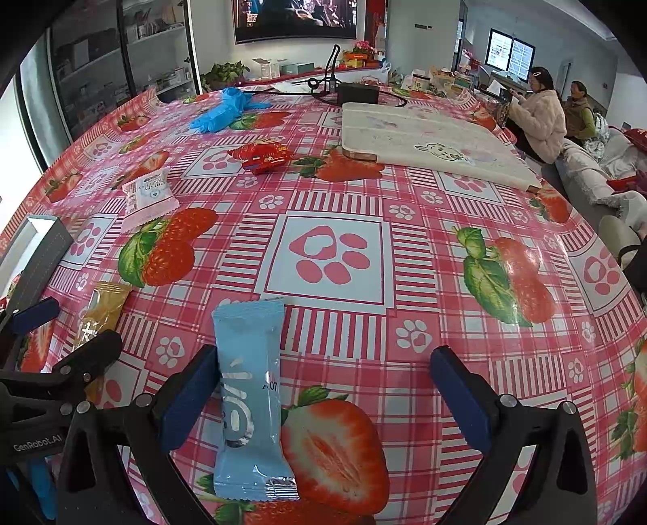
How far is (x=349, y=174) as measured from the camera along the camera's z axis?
0.659ft

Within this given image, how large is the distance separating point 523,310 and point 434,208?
10.2 cm

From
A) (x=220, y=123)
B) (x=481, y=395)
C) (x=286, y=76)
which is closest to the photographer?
(x=481, y=395)

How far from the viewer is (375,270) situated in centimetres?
14.1

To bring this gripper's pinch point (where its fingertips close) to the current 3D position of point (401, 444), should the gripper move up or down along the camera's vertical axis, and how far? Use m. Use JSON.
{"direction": "down", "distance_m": 0.037}

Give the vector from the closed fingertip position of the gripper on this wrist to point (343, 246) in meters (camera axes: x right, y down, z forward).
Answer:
(0.010, -0.055, 0.022)

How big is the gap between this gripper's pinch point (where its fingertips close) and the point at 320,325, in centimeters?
1.5

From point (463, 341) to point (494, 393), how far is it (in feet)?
0.170

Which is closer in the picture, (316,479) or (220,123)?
(316,479)

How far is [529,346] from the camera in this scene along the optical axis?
109 millimetres

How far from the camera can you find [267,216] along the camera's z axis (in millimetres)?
168

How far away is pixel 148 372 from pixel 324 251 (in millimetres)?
124

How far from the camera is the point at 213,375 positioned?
0.096 metres

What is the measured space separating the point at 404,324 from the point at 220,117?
34.6cm

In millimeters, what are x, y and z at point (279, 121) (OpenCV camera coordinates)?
(-63, -209, 286)

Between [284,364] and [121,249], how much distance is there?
0.166 m

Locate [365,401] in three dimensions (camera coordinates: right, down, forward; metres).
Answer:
(0.018, 0.056, 0.100)

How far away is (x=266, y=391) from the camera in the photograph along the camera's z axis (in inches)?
3.69

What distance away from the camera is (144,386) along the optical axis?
0.097 m

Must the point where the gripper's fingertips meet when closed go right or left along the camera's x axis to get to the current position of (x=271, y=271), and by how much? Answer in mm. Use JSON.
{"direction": "left", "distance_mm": 32}

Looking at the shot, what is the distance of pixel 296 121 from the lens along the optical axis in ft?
0.928

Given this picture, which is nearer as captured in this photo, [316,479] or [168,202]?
[316,479]

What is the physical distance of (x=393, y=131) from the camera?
9.55 inches

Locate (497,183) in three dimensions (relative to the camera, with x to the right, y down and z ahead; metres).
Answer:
(0.186, -0.100, 0.210)

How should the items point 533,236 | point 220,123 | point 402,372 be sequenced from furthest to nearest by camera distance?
point 220,123 → point 533,236 → point 402,372

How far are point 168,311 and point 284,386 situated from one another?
0.081 m

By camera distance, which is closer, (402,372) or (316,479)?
(316,479)
